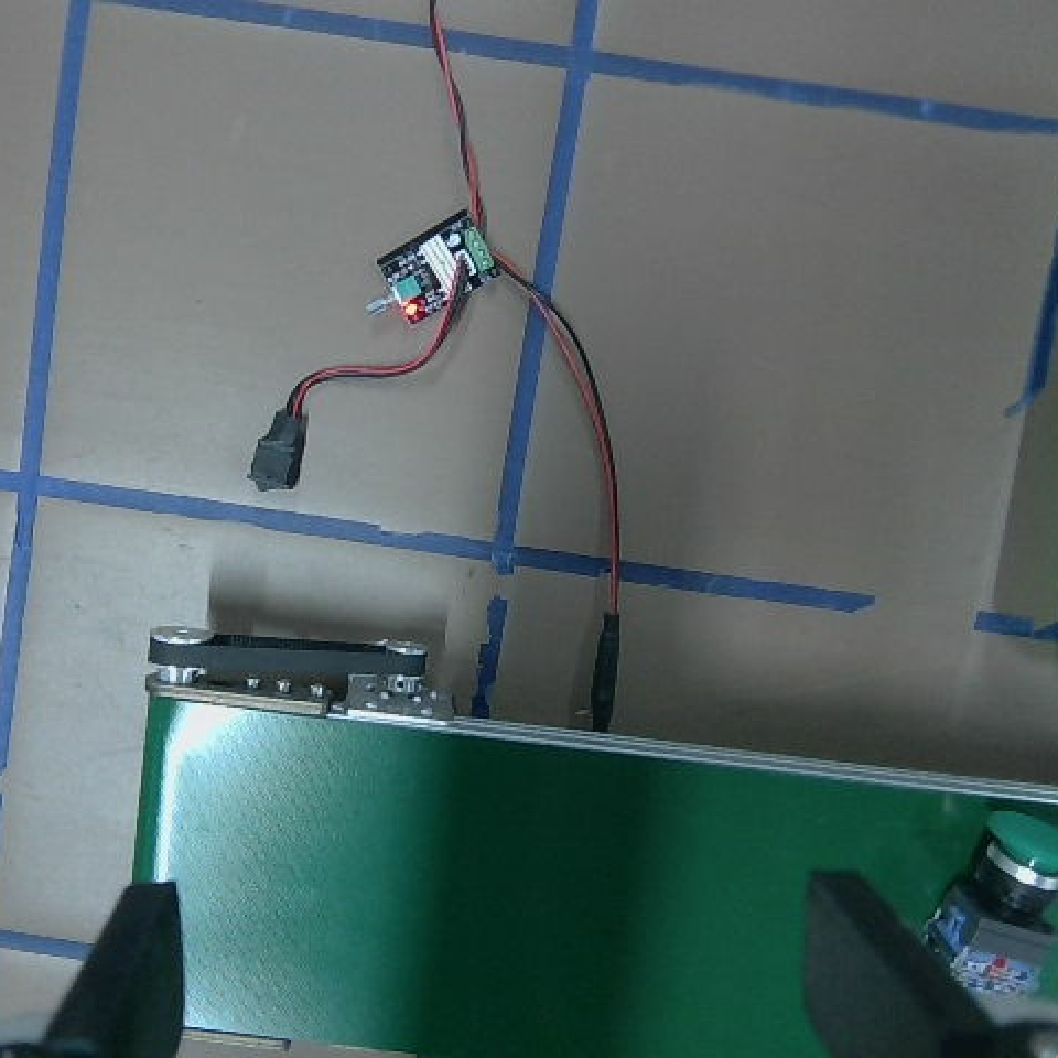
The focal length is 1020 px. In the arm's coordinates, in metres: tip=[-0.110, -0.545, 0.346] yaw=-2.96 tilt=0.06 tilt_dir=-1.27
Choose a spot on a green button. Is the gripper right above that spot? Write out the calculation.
Green button: pixel (1032, 843)
Going straight down, the gripper lands at: (441, 611)
Error right in the image: about 0.243 m
Error up in the image: about -0.091 m
Image right, in the arm's axes = (cos(yaw), sin(yaw)) = (cos(-2.96), sin(-2.96)) = (-0.984, -0.181)
Image up, in the arm's axes = (-sin(yaw), cos(yaw)) = (0.181, -0.984)
Move = error right * image right + error up * image up = 0.243 * (-0.984, -0.181) + (-0.091) * (0.181, -0.984) = (-0.256, 0.046) m
Goal = tip + move = (-0.110, -0.545) + (-0.256, 0.046) = (-0.366, -0.499) m
Distance to move = sqrt((-0.256)^2 + 0.046^2) = 0.260 m
Lined up (within 0.02 m)? 0.260 >= 0.02, so no
